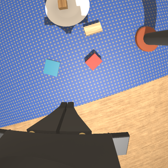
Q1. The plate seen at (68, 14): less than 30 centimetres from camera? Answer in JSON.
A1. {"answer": false}

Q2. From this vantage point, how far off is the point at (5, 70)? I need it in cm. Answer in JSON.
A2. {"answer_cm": 47.7}

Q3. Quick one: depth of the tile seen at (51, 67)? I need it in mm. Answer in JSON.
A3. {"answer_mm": 469}

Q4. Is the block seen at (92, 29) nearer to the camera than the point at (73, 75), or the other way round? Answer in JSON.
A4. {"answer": "block seen at (92, 29)"}

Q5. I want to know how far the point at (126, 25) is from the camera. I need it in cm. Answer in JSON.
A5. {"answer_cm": 43.2}

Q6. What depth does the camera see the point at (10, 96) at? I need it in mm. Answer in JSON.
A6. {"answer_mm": 504}

